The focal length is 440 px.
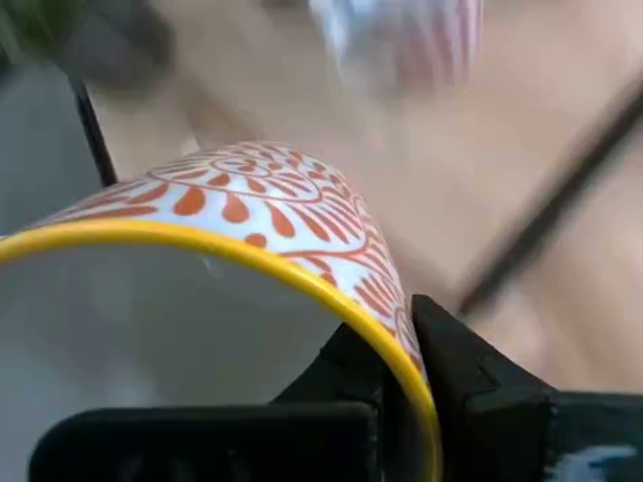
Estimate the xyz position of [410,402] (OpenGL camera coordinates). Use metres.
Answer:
(0.014, -0.026, -0.069)

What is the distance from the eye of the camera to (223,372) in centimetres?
14.0

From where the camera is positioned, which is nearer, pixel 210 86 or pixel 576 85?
pixel 576 85

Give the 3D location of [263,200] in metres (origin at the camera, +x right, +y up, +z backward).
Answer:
(-0.011, 0.008, -0.083)

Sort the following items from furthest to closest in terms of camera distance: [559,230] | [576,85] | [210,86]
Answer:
[210,86]
[559,230]
[576,85]

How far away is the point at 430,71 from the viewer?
0.345 meters

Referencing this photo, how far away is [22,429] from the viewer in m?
0.101

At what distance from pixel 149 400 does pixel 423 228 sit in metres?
0.241

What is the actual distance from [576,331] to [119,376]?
0.312 metres

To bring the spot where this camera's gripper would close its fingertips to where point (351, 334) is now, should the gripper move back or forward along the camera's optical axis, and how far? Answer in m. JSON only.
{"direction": "back", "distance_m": 0.028}

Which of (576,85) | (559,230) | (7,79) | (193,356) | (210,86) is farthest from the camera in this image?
(7,79)

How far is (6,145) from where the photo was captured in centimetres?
63.0

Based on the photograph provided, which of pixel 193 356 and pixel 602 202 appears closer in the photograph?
pixel 193 356

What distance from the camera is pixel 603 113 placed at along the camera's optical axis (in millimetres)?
288

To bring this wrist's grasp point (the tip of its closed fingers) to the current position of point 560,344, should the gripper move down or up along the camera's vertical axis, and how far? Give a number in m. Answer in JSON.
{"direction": "down", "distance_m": 0.060}

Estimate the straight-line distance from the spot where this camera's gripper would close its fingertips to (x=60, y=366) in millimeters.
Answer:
84

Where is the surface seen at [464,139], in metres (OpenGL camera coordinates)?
(0.109, 0.077, -0.325)

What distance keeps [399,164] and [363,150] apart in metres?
0.034

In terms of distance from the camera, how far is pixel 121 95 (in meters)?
0.546

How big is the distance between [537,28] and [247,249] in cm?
34.8

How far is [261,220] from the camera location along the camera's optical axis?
7.3 centimetres

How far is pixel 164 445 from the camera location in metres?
0.036

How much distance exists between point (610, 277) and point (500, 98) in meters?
0.158

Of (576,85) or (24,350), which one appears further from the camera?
(576,85)

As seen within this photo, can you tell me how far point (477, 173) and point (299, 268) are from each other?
0.937 feet

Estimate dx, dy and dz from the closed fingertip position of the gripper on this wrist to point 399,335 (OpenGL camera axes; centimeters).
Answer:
(-0.5, 0.3, 3.5)

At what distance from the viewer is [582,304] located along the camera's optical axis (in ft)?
1.031
